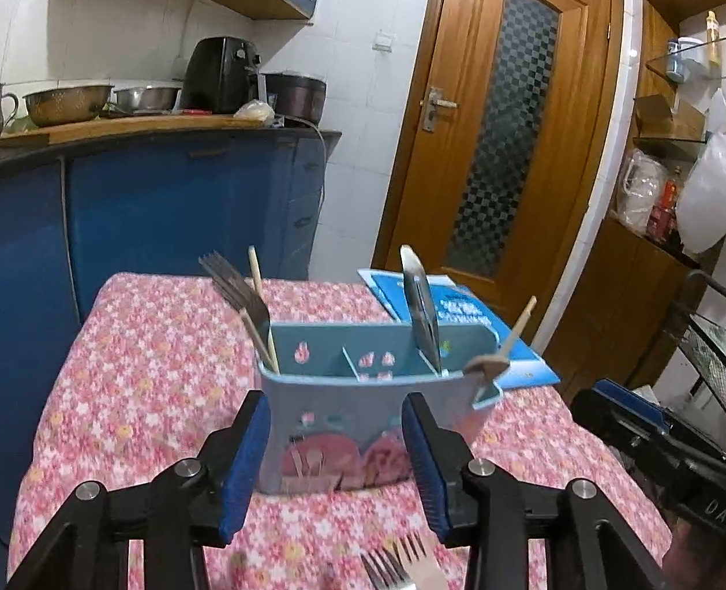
Prompt: Which one's further back, point (x=289, y=532) or point (x=416, y=452)?
(A) point (x=289, y=532) (B) point (x=416, y=452)
Response: A

Prompt: Which one's further back, point (x=155, y=76) or point (x=300, y=98)?
(A) point (x=300, y=98) (B) point (x=155, y=76)
Response: A

Prompt: Which one's further back, point (x=532, y=166) or point (x=70, y=157)?
(A) point (x=532, y=166) (B) point (x=70, y=157)
Response: A

Prompt: Tell me the distance from the viewpoint to point (x=456, y=481).
(A) 72 mm (B) 43 mm (C) 208 mm (D) 123 mm
Response: A

Prompt: Kindly provide the distance between point (x=532, y=166) and point (x=300, y=98).
(A) 967 mm (B) 629 mm
Response: A

